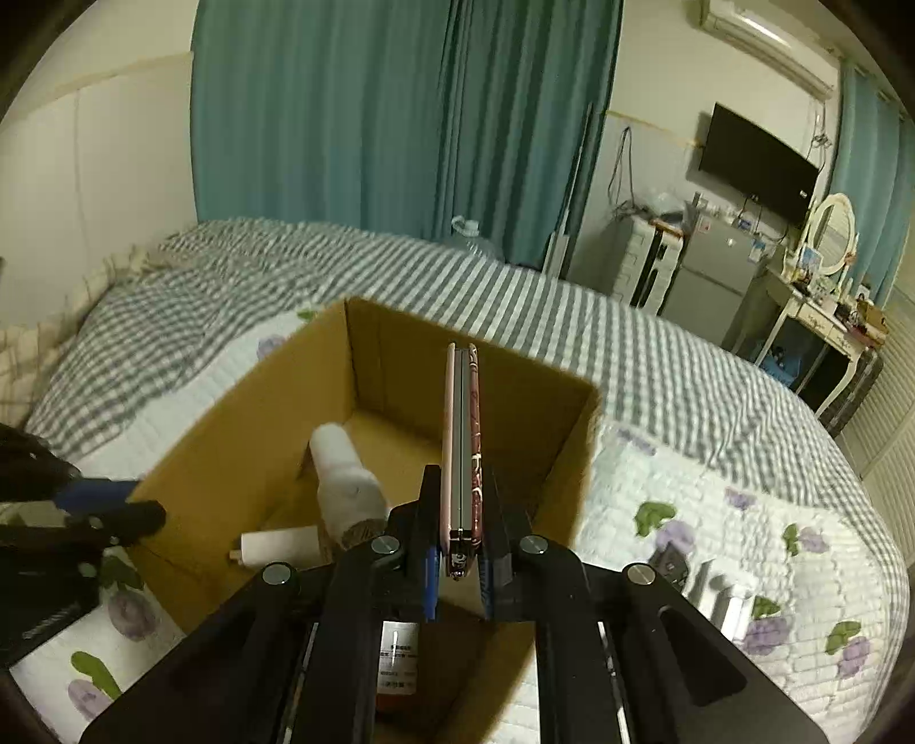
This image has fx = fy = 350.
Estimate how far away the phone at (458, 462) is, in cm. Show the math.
Actual span ≈ 1.1 cm
Opposite edges: (441, 462), (481, 462)
Span in the image = 481 - 441 = 40 px
Distance = focal length * actual span / span in the image = 350 * 1.1 / 40 = 9.6 cm
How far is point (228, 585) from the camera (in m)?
0.17
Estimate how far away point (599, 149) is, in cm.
152.5
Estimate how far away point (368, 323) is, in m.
0.25
